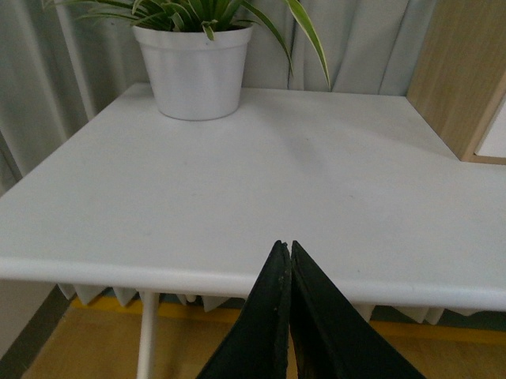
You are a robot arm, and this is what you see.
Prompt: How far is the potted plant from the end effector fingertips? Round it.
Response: 40 centimeters

